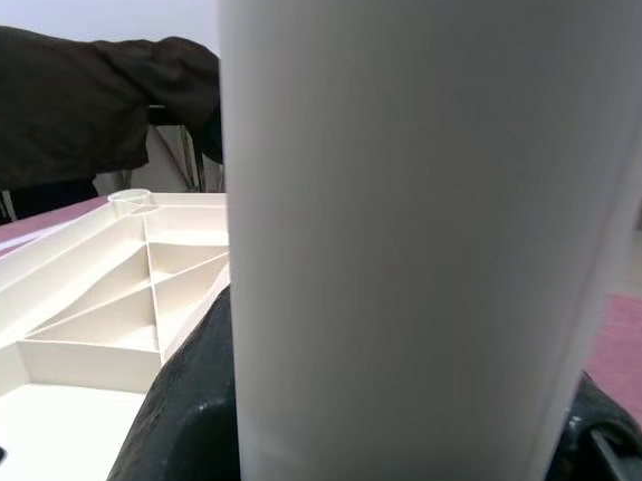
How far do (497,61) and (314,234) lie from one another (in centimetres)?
2.6

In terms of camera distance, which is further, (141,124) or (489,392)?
(141,124)

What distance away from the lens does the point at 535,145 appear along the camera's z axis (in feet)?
0.15

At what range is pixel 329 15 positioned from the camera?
4.5cm

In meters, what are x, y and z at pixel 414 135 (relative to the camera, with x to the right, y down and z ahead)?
(0.010, -0.011, 0.046)

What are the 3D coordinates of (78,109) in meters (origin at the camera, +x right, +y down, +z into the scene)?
(-0.439, -0.237, 0.804)

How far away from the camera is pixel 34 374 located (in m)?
0.23

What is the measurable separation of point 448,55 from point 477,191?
0.045 ft

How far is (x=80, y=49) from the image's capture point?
798 mm

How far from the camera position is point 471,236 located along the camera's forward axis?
0.05m

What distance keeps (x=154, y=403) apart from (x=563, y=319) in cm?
5.4

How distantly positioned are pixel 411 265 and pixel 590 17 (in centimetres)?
2.9

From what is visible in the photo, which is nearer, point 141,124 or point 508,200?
point 508,200

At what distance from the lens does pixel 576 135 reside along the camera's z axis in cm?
4.5

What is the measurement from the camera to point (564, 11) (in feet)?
0.14

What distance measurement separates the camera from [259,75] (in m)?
0.05

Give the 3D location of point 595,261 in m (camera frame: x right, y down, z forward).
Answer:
(0.031, 0.002, 0.052)

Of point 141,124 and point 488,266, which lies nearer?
point 488,266

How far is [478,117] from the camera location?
45 millimetres
